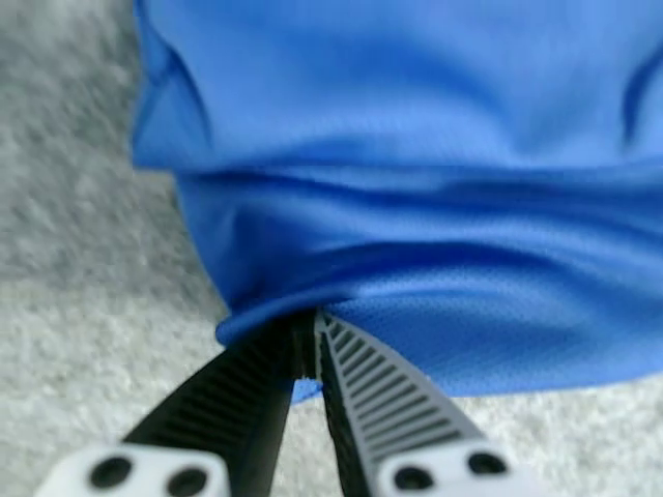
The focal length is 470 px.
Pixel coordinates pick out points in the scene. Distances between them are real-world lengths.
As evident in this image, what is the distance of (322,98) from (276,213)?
0.03 m

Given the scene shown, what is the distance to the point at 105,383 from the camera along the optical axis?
0.13 m

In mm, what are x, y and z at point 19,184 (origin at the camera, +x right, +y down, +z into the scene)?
(-67, -13, 104)

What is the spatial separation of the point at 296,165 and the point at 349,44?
25 mm

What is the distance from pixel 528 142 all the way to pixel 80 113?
0.09m

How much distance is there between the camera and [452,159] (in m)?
0.10

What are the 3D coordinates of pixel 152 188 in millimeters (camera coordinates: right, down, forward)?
(-38, -12, 104)

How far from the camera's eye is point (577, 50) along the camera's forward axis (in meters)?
0.09

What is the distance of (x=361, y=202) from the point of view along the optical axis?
101 mm

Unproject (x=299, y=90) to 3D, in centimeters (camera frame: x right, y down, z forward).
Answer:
(-0.5, -3.0, 9.0)

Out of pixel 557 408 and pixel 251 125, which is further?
pixel 557 408

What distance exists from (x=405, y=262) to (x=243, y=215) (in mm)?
38

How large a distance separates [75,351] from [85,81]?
0.07 metres

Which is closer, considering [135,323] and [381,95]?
[381,95]

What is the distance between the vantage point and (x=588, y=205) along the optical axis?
10.2 cm

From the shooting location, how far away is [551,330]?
0.365 ft

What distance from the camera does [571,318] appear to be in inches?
4.35

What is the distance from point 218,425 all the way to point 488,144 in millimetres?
74

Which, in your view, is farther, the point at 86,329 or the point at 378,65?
the point at 86,329

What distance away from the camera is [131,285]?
0.12m

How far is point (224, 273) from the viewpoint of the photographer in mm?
110
